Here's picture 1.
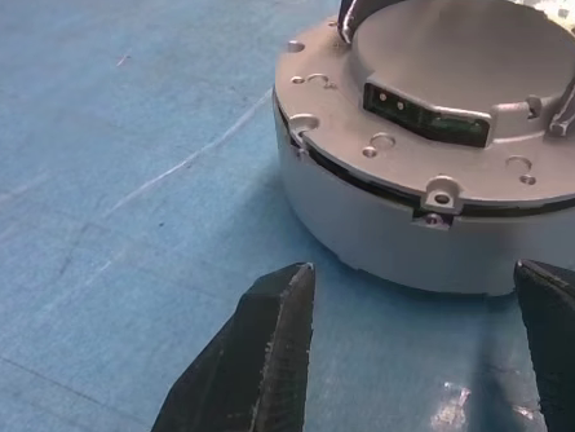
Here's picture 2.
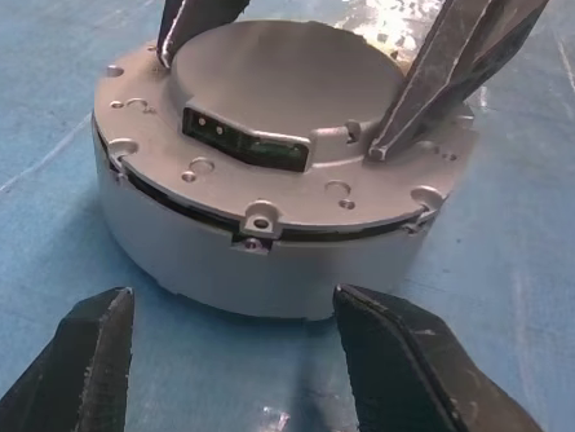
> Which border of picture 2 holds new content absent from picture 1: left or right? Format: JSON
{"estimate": "right"}
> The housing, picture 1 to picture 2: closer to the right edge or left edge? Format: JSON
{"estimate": "left edge"}
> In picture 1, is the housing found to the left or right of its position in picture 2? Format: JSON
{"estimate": "right"}
